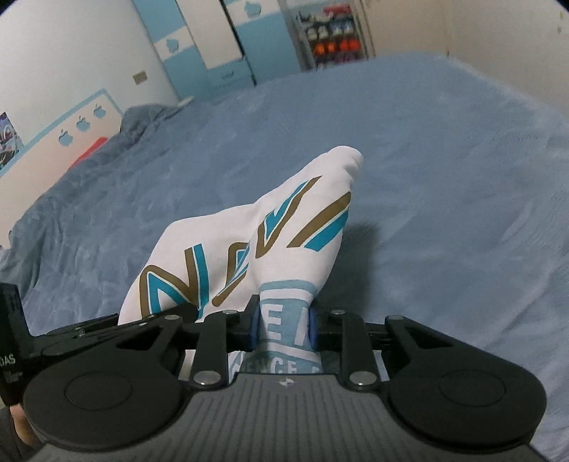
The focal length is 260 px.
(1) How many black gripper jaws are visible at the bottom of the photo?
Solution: There are two black gripper jaws.
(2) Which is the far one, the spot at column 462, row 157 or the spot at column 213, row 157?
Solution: The spot at column 213, row 157 sits farther back.
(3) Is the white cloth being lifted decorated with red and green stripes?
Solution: No, its stripes are blue and brown.
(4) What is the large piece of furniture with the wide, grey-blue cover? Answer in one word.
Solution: Bed
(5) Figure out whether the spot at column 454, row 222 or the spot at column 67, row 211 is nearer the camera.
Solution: Looks like the spot at column 454, row 222.
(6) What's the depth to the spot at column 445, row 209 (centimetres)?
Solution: Roughly 30.8 centimetres from the viewpoint.
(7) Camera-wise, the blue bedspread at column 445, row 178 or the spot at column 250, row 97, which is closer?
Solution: Closer: the blue bedspread at column 445, row 178
